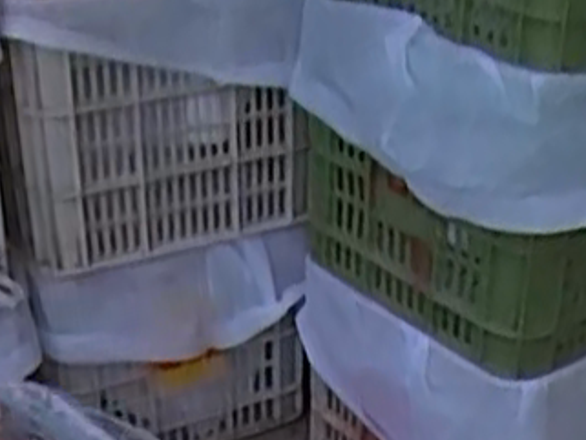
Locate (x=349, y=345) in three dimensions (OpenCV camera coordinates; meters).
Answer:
(0.068, 0.152, 1.434)

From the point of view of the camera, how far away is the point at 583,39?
1.06 metres

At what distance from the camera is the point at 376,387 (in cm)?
137.5

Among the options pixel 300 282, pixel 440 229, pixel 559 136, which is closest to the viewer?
pixel 559 136

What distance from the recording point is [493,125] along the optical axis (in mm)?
1078

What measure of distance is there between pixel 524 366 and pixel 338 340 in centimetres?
33.1

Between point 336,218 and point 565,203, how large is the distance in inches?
15.09

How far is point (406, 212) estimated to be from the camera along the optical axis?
1.26 metres

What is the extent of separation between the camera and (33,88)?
129.1 centimetres

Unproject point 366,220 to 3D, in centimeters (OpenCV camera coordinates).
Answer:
(8.1, 0.0, 132.8)

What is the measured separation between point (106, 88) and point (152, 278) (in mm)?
251

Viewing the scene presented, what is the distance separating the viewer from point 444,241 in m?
1.23

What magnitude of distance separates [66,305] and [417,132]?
1.824 feet

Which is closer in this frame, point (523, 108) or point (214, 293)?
point (523, 108)

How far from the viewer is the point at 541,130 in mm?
1027

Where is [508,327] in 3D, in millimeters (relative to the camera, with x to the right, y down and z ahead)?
(217, 108, 1194)

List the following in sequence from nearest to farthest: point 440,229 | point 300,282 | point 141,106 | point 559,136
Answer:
point 559,136
point 440,229
point 141,106
point 300,282

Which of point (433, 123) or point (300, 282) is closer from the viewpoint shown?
point (433, 123)

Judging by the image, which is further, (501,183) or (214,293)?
(214,293)

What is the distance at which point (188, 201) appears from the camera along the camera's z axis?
145.7cm

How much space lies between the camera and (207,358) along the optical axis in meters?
1.56

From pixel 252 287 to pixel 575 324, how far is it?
433 millimetres

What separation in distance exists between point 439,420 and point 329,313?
10.07 inches
